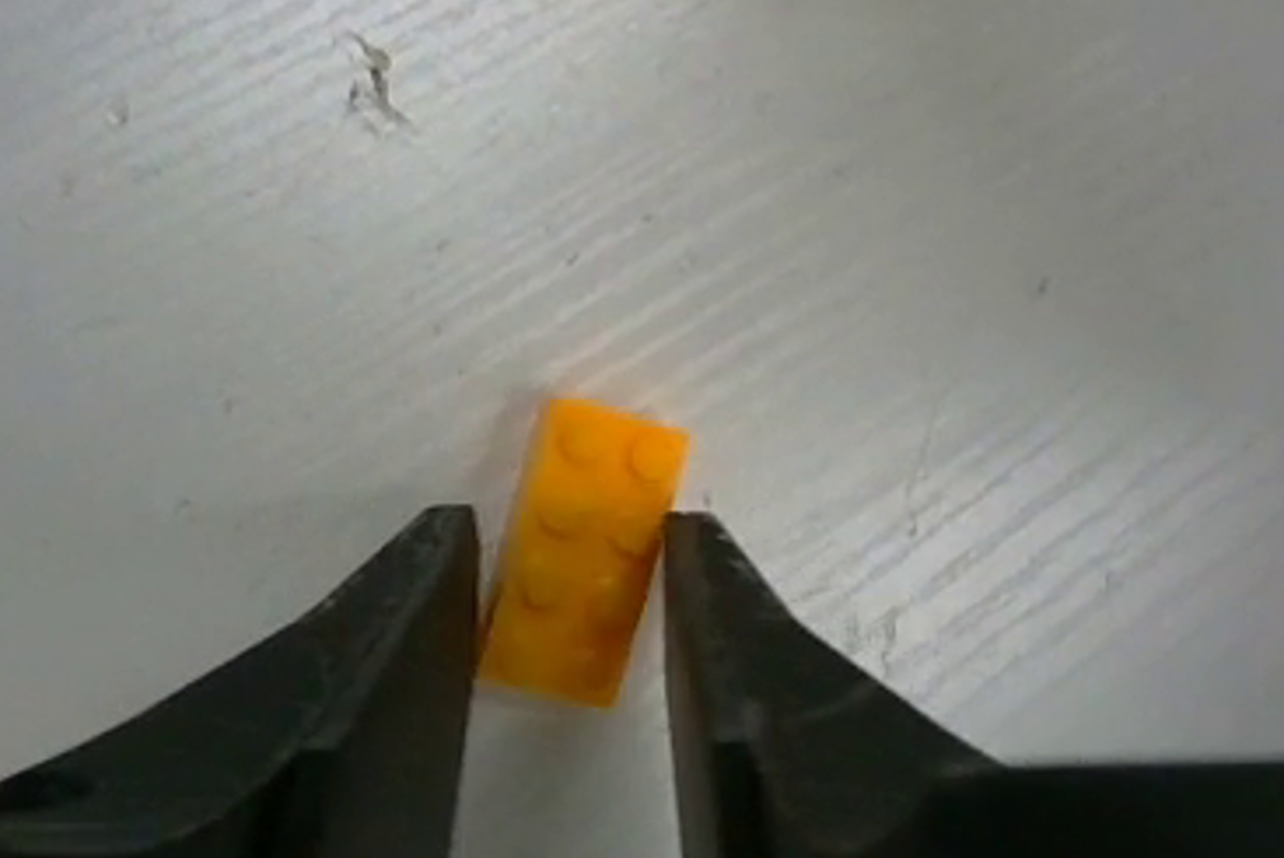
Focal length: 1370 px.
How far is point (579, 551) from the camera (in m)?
0.15
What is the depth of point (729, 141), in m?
0.16
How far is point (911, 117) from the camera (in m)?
0.17
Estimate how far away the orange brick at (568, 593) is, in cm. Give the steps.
Real size ≈ 3.1 cm
Edges: (540, 691), (620, 415)
Size in pixels = √((620 − 540)² + (691 − 415)²) = 287 px
Distance = focal length × real size / size in pixels = 1370 × 3.1 / 287 = 14.8 cm
